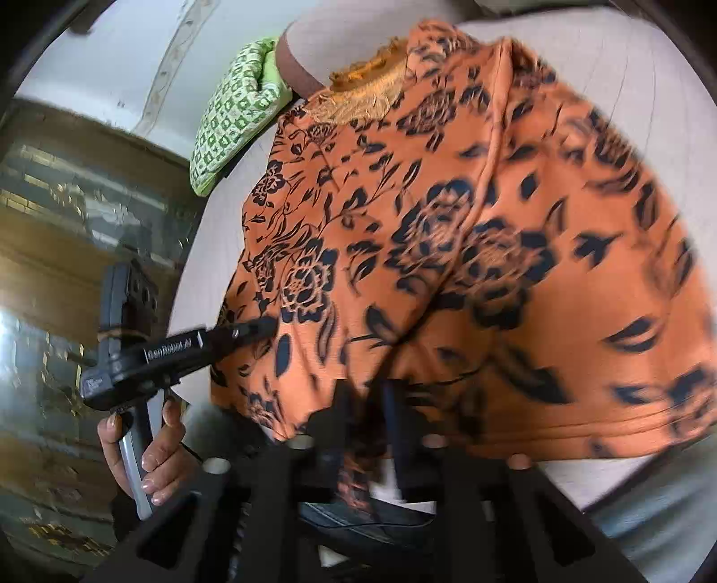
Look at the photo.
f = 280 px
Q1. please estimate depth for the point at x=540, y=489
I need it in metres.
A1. 0.053 metres.

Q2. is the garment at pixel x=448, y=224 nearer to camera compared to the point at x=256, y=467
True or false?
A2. False.

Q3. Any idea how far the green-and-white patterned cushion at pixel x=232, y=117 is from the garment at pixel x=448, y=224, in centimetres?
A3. 75.0 centimetres.

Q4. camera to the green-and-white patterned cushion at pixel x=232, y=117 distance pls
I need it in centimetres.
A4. 55.5 centimetres.

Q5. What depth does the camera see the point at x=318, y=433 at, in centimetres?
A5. 8.8 centimetres.

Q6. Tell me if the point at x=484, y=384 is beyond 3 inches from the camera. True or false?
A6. True.

